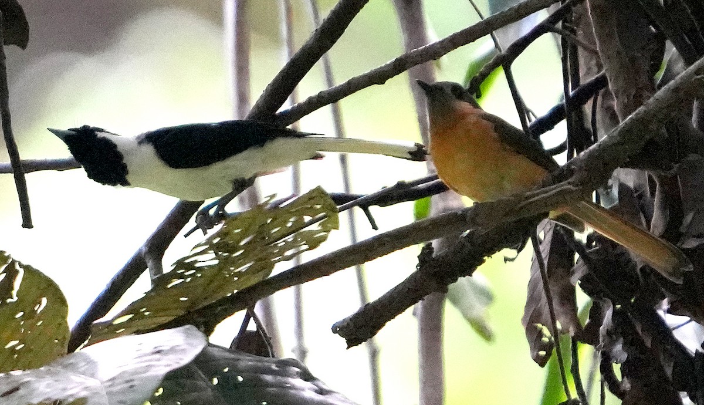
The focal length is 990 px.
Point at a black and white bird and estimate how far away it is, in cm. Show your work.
Position in the image: (206, 154)
Opposite edges: (77, 159), (423, 145)
Size in pixels = √((423 - 77)² + (159 - 145)²) = 346 px
Actual size ≈ 14.6 cm
Distance = focal length · actual size / size in pixels = 990 · 14.6 / 346 = 41.8 cm
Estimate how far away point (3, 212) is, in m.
0.549
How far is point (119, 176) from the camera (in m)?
0.427
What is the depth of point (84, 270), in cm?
54.7
